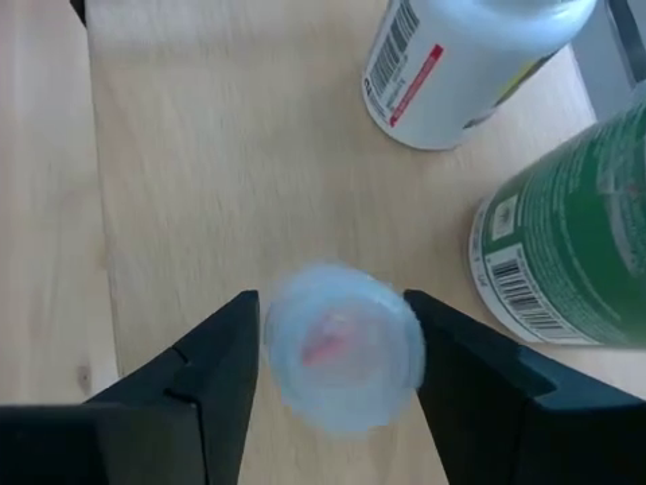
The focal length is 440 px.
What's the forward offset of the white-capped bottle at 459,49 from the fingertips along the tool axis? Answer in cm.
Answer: 2.7cm or so.
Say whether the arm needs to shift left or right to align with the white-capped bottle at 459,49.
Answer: The white-capped bottle at 459,49? right.
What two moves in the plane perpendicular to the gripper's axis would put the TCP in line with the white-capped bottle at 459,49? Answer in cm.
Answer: The gripper should go 3.1cm to the right and 6.2cm up.
